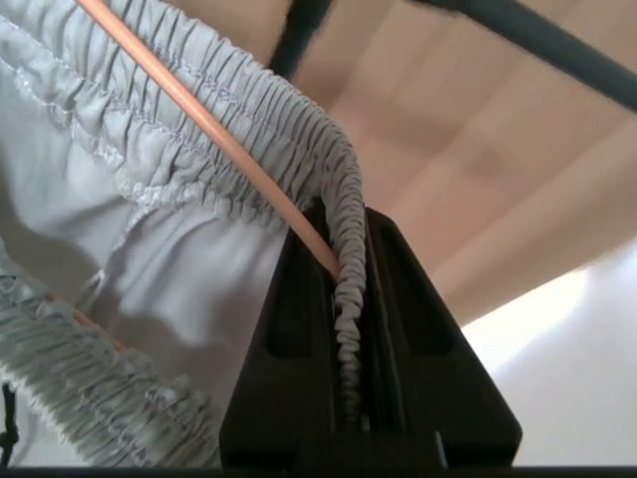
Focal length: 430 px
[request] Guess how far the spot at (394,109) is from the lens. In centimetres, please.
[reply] The spot at (394,109) sits about 60.7cm away.
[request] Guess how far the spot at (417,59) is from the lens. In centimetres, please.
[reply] The spot at (417,59) sits about 54.0cm away.
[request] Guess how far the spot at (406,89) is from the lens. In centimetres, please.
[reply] The spot at (406,89) sits about 57.9cm away.
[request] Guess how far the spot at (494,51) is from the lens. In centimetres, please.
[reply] The spot at (494,51) sits about 53.1cm away.
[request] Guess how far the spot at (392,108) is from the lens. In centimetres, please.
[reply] The spot at (392,108) sits about 60.5cm away.
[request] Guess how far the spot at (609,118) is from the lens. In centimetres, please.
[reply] The spot at (609,118) sits about 61.4cm away.
